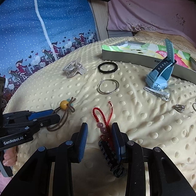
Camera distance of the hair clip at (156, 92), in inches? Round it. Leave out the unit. 6
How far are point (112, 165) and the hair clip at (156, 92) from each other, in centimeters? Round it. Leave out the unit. 14
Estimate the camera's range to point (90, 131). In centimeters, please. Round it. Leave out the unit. 12
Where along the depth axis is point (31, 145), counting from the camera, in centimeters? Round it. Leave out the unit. 12
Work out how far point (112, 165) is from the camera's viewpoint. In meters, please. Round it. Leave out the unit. 0.08
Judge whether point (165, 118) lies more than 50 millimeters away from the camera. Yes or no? yes
